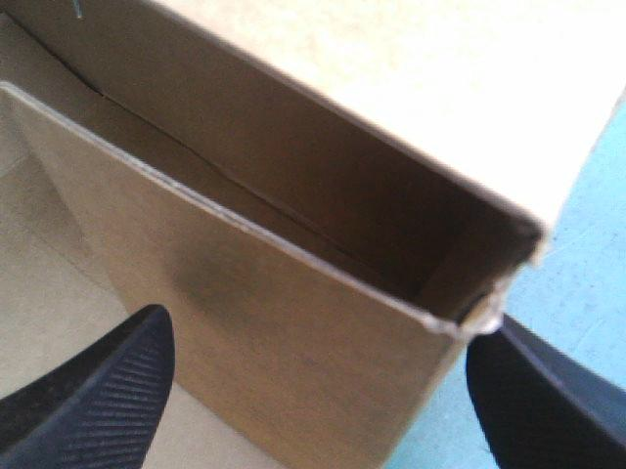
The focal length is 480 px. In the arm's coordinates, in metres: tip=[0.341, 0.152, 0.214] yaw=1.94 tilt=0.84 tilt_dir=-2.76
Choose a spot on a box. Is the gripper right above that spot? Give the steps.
Box: at (202, 180)
Where the gripper would land: (314, 402)
Gap right in the picture ≈ -0.071 m
Gap up in the picture ≈ 0.125 m
Picture right, in the arm's axes = (cos(yaw), sin(yaw)) = (cos(1.94), sin(1.94)) = (-0.361, 0.933)
Picture up, in the arm's axes = (-sin(yaw), cos(yaw)) = (-0.933, -0.361)
Move = gap right × picture right + gap up × picture up = -0.071 × (-0.361, 0.933) + 0.125 × (-0.933, -0.361) = (-0.091, -0.111) m
Goal = tip + move = (0.341, 0.152) + (-0.091, -0.111) = (0.250, 0.041) m
Distance to move = √((-0.091)² + (-0.111)²) = 0.144 m
Lined up (within 0.02 m)? 0.144 ≥ 0.02, so no
